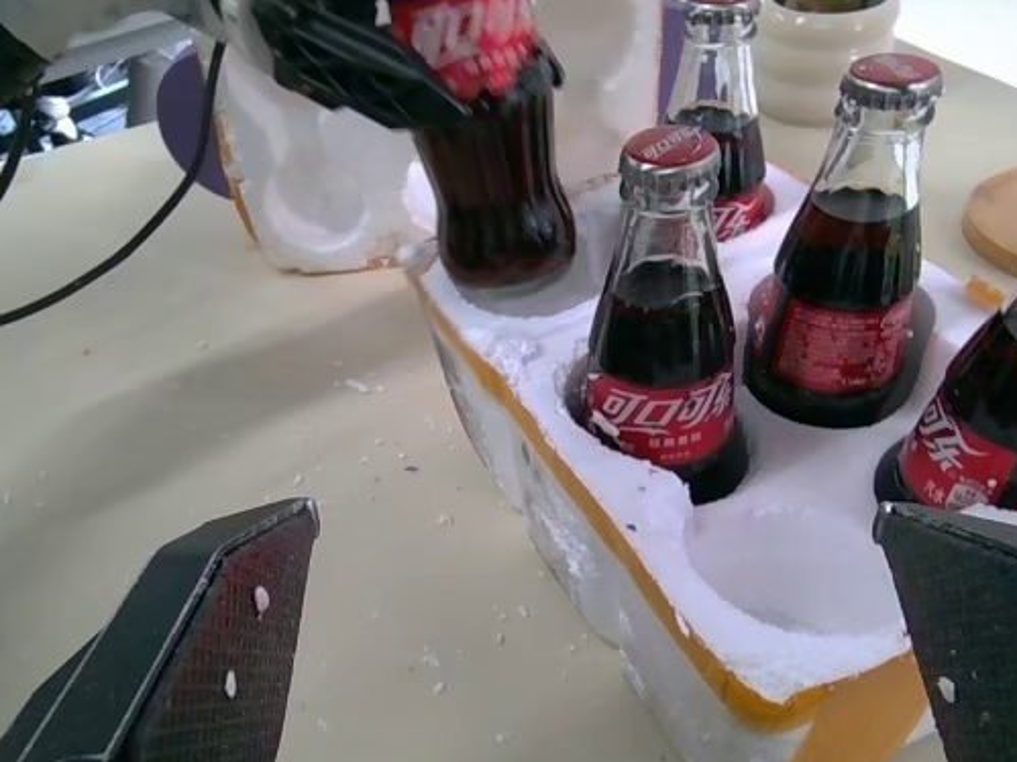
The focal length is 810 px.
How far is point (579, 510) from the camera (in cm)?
26.2
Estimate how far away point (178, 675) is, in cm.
6.4
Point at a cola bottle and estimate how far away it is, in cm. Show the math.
Pixel: (830, 329)
Edges: (815, 425), (871, 58)
Span in pixels = √((871 − 815)² + (425 − 58)²) = 371 px
Actual span ≈ 11.8 cm
Depth = focal length × actual span / span in pixels = 810 × 11.8 / 371 = 25.8 cm
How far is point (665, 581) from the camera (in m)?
0.22
